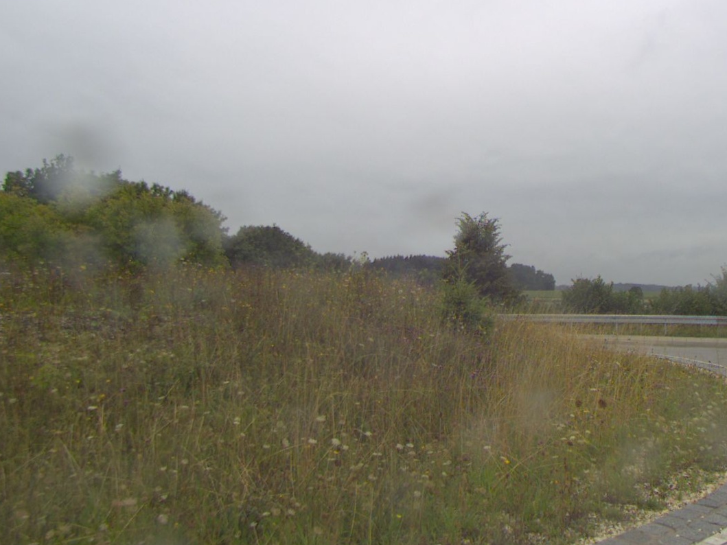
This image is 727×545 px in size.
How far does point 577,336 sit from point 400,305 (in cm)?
404

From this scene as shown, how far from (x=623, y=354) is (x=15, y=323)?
29.7 feet

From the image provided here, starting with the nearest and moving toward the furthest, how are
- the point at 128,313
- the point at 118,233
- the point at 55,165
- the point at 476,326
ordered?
the point at 128,313
the point at 476,326
the point at 118,233
the point at 55,165

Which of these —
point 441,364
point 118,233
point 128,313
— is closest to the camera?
point 128,313

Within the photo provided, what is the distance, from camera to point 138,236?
37.8ft

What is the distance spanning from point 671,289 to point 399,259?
72.7 ft

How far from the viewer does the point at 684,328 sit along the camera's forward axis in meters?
25.7

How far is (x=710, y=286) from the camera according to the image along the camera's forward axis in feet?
98.7

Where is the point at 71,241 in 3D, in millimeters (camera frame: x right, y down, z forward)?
(-4717, -492, 11384)

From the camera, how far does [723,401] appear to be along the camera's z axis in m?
6.98

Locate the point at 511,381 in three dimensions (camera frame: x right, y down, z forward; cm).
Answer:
(159, 113, 713)

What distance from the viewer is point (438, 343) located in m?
8.06

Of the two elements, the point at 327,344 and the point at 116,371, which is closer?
the point at 116,371

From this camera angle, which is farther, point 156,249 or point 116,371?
point 156,249

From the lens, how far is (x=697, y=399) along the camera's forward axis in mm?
7333

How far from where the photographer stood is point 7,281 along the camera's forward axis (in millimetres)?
7613

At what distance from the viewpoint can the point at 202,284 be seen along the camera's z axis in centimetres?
882

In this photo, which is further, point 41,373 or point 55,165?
point 55,165

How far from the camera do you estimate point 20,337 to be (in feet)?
20.5

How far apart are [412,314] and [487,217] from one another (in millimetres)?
29072

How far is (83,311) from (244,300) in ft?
5.42

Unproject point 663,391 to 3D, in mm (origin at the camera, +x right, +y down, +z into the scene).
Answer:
(3431, 1308, 7494)

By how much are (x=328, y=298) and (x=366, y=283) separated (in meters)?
2.13
